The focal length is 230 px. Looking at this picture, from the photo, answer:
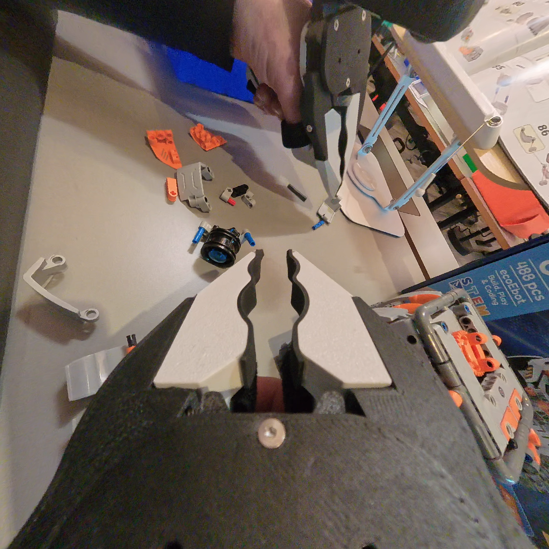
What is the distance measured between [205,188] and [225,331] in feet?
0.676

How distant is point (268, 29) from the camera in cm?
18.6

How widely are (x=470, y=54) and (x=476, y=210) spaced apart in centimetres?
175.2

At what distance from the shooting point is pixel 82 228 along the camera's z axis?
0.556 ft

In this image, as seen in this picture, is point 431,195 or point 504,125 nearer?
point 504,125

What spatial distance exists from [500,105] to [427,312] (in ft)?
0.914

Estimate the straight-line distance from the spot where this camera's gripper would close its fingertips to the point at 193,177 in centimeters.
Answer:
12.6

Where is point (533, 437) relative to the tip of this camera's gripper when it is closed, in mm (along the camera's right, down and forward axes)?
(189, 135, 16)

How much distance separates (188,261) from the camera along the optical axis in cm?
20.1

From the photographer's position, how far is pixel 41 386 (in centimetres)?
12.8

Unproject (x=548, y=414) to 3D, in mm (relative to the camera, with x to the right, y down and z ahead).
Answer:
(264, 135, 221)

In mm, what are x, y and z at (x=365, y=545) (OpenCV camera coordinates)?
(14, 43, 37)

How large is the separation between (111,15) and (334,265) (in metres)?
0.313

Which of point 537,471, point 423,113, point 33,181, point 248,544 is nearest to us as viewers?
point 248,544

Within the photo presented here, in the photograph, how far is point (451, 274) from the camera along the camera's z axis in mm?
289

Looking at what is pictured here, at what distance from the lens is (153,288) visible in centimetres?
17.8

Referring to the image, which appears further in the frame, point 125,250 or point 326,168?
point 326,168

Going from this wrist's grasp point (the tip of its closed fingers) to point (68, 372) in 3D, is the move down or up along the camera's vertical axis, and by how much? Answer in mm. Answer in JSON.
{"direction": "down", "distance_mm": 66}

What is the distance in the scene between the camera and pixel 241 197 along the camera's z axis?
26.3 centimetres

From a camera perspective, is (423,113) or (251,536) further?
(423,113)

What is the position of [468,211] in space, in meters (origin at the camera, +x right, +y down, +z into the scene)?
(1.355, -0.440, 1.609)

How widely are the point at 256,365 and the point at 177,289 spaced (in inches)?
3.59

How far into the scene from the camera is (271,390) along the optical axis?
127 millimetres

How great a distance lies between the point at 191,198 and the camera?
0.219m

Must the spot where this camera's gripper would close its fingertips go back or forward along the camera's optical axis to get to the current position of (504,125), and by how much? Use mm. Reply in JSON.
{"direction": "forward", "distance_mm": 93}

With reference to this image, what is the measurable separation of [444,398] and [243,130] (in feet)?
1.159

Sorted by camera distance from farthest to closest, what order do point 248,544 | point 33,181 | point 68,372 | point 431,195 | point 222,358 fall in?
point 431,195, point 33,181, point 68,372, point 222,358, point 248,544
